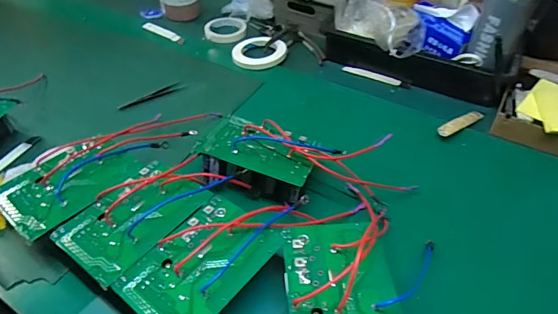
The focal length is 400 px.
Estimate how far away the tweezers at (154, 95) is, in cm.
74.3
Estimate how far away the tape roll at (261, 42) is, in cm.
85.0
